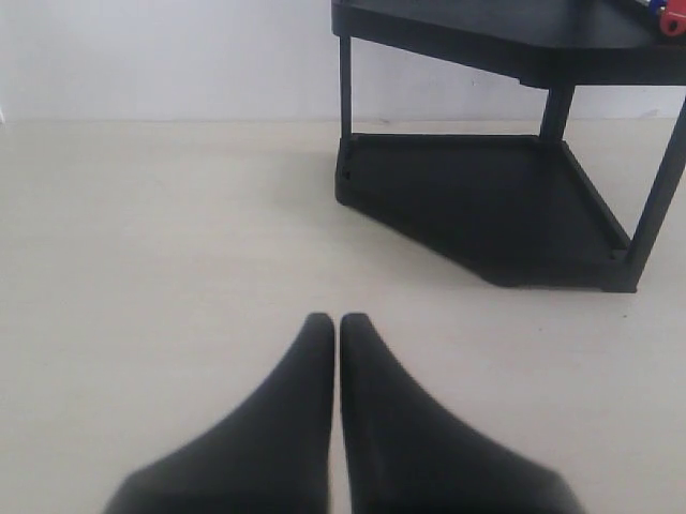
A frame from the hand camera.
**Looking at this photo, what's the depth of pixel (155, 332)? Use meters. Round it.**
0.38 meters.

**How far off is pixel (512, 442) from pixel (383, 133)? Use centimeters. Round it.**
41 centimeters.

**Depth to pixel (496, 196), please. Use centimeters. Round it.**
49 centimeters.

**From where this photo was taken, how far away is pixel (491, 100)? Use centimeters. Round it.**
65 centimeters.

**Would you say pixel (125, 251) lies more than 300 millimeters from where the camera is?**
Yes.

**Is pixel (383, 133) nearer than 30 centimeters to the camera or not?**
No.

